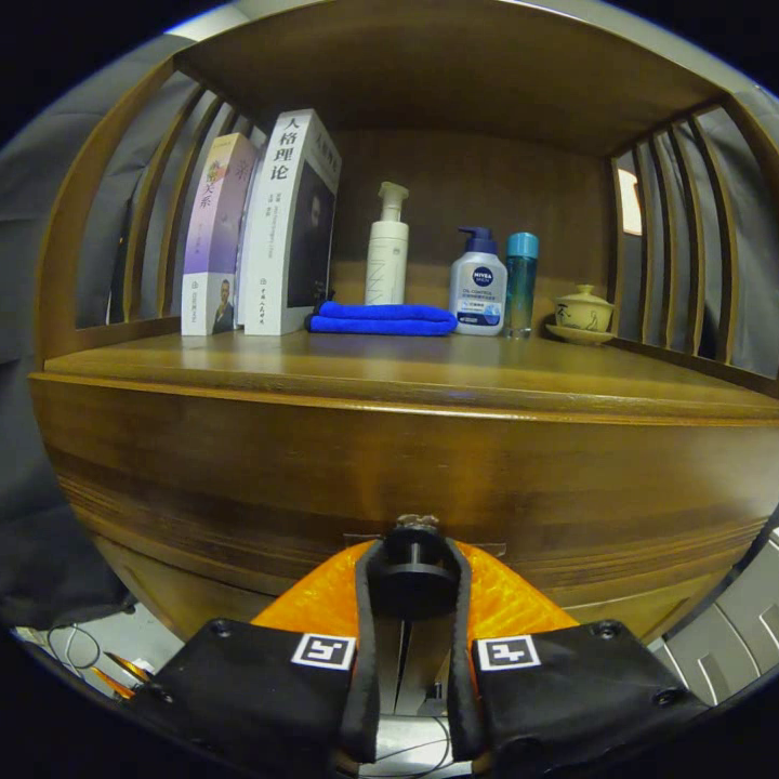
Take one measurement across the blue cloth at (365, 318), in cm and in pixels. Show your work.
True size ~ 13.3 cm
Edge pixels: (312, 316), (456, 323)
Size in the image = sqrt((456 - 312)**2 + (323 - 316)**2) = 144 px
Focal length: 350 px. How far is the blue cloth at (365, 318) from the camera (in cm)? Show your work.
Distance from the camera = focal length * true size / size in the image = 350 * 13.3 / 144 = 32.3 cm
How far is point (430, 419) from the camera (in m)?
0.143
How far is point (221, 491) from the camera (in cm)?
15.1
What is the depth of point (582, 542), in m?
0.158
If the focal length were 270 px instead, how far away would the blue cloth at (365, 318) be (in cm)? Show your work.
Distance from the camera = focal length * true size / size in the image = 270 * 13.3 / 144 = 24.9 cm
